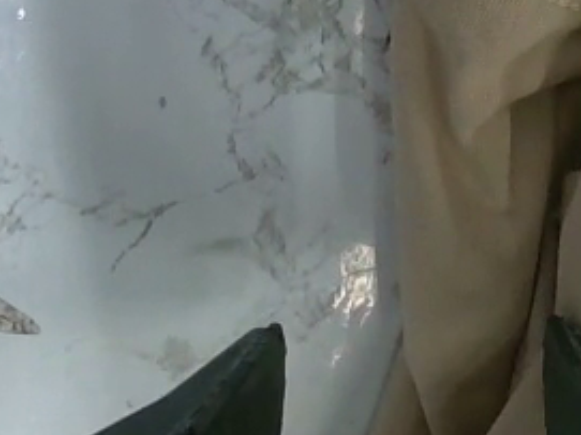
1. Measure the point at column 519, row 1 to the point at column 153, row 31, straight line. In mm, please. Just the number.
60
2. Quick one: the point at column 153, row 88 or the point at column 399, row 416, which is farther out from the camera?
point at column 399, row 416
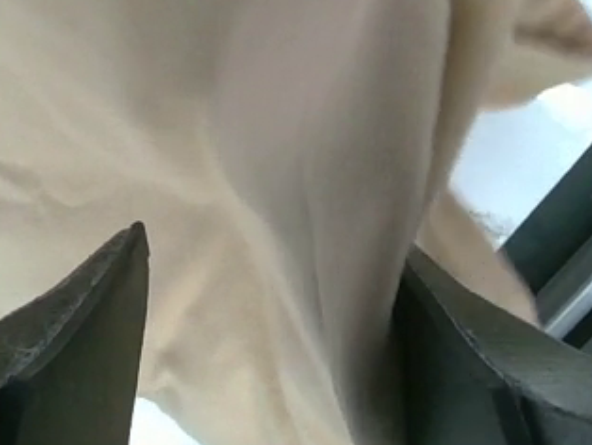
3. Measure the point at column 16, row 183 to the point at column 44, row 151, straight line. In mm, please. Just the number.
16
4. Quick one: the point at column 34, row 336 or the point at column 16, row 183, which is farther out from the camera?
point at column 16, row 183
